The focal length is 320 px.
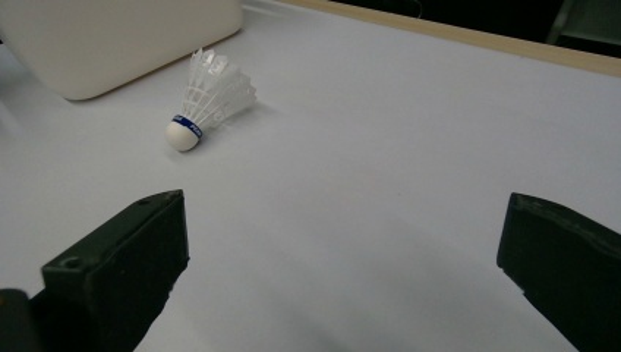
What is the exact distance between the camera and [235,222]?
20.7cm

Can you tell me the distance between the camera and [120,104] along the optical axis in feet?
1.071

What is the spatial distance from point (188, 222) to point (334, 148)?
0.119m

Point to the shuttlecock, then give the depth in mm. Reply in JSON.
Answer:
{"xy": [205, 99], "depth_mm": 257}

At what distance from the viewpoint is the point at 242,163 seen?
246 millimetres

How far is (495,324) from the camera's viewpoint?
0.149 metres

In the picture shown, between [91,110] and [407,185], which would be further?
[91,110]

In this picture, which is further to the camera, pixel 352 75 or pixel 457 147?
pixel 352 75

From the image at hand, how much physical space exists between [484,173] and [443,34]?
0.941 feet

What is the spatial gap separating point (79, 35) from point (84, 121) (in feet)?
0.258

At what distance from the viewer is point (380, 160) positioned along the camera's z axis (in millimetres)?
235

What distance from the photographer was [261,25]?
445 mm

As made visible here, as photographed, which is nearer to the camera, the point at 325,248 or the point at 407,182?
the point at 325,248

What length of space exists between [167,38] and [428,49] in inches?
11.50

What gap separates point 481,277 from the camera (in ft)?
0.541

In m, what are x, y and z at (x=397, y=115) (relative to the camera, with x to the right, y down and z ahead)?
(0.075, -0.052, 0.273)

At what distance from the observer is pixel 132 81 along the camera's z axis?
0.360 metres

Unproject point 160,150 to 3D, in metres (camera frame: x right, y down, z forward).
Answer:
(-0.126, -0.021, 0.267)
